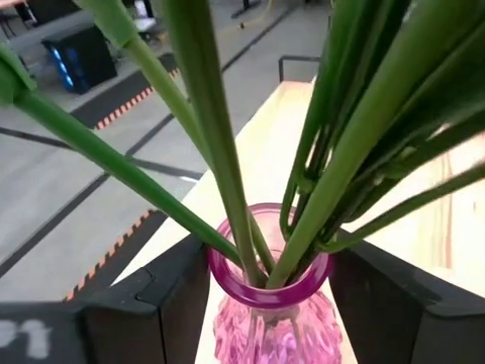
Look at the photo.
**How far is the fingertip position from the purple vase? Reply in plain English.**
The purple vase sits 2.6 cm from the gripper's fingertips.

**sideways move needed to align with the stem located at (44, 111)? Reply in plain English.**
The TCP must translate sideways to align with the stem located at (44, 111), by 4.7 cm left.

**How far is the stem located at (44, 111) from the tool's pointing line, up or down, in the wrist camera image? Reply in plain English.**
The gripper's vertical error to the stem located at (44, 111), expressed in its own frame, is 4.7 cm up.

